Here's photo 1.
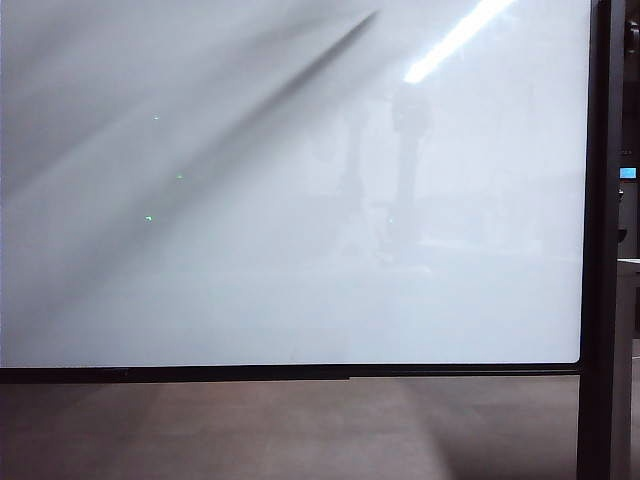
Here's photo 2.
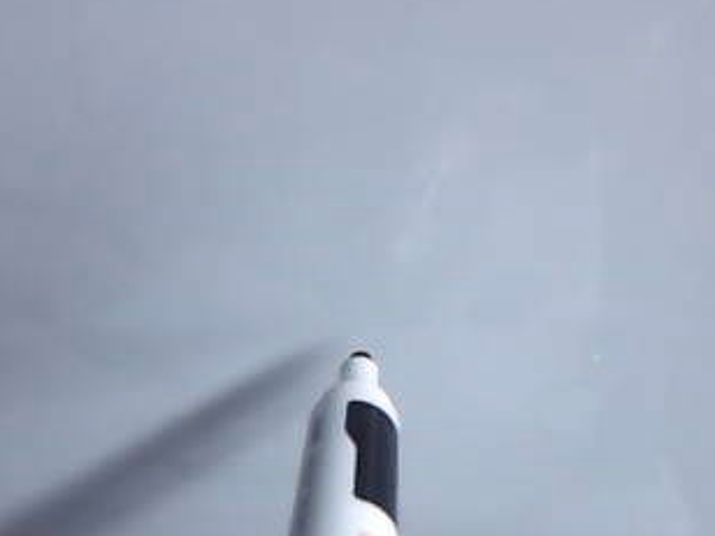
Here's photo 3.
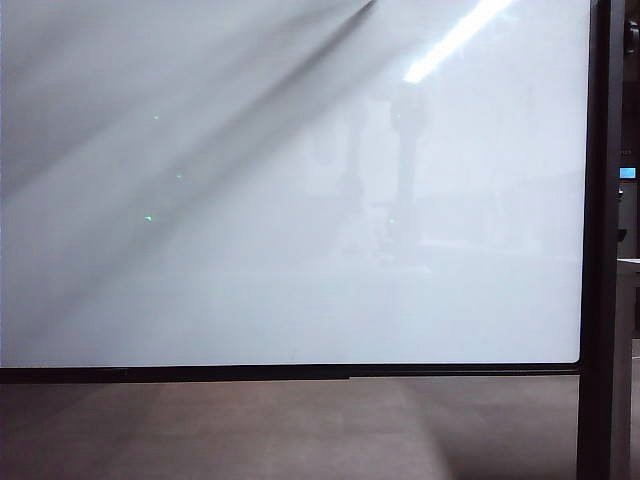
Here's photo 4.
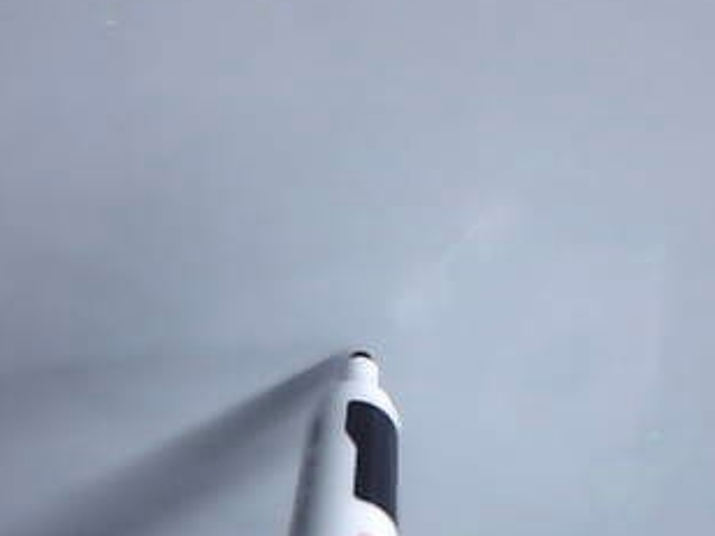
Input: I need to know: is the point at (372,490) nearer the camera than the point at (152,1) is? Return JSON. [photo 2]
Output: {"value": true}
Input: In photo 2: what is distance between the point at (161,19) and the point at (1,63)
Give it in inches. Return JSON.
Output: {"value_in": 1.3}
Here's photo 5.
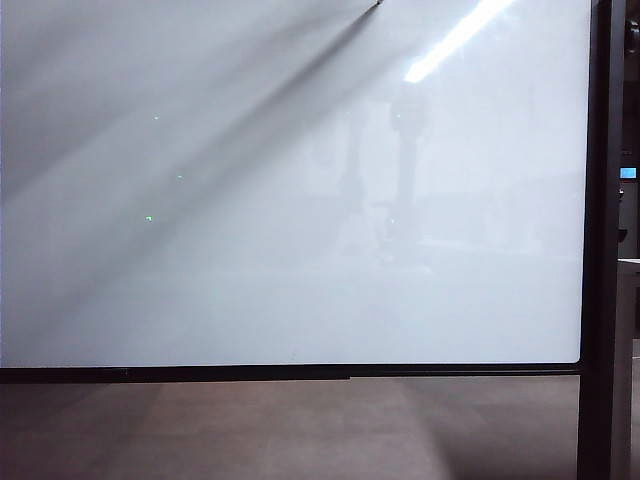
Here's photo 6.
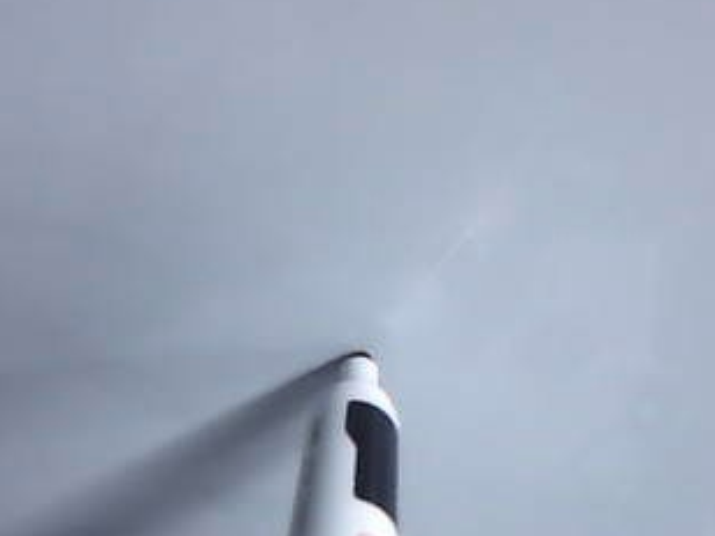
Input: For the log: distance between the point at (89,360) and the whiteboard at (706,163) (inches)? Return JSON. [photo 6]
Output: {"value_in": 4.7}
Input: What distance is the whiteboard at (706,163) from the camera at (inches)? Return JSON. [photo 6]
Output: {"value_in": 7.0}
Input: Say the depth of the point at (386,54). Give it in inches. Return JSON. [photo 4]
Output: {"value_in": 7.4}
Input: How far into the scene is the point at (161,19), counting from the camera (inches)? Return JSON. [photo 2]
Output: {"value_in": 8.0}
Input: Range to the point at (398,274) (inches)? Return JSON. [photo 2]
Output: {"value_in": 8.5}
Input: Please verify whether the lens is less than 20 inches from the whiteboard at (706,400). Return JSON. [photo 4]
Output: {"value": true}
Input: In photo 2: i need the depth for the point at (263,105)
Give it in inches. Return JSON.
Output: {"value_in": 8.1}
